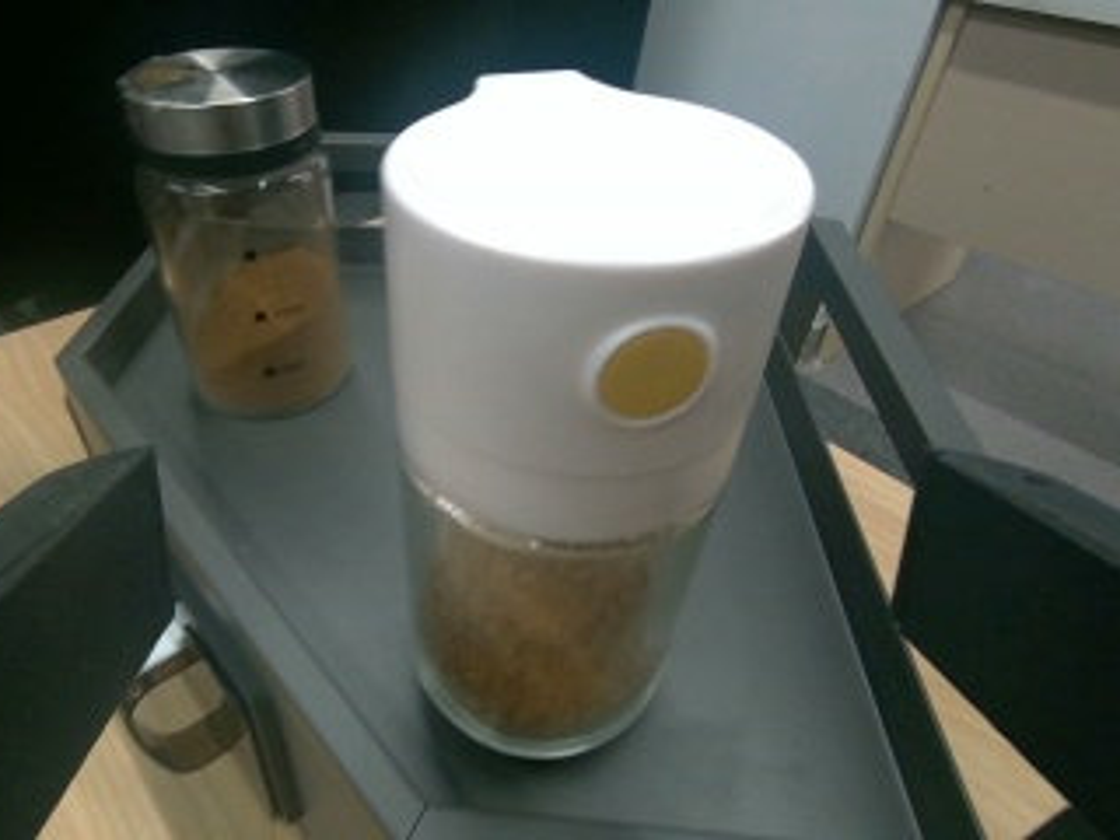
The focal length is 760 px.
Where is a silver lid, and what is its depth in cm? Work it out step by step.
Pixel: (215, 99)
Edges: (125, 109), (310, 93)
Apparent span = sqrt((310 - 125)**2 + (109 - 93)**2) = 186 px
Physical span ~ 5.0 cm
Depth = focal length * physical span / apparent span = 760 * 5.0 / 186 = 20.4 cm
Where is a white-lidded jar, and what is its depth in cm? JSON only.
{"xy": [596, 208], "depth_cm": 9.3}
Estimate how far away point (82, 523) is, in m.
0.07
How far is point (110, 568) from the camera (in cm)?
7.8
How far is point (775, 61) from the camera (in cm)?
149.9
